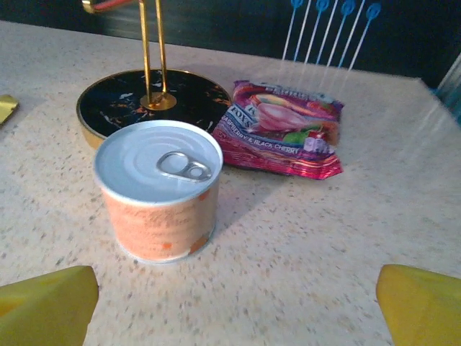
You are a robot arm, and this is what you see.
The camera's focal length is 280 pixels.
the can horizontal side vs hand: left
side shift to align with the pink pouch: right by 44 millimetres
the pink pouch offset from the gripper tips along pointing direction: 181 millimetres
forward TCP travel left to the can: 63 millimetres
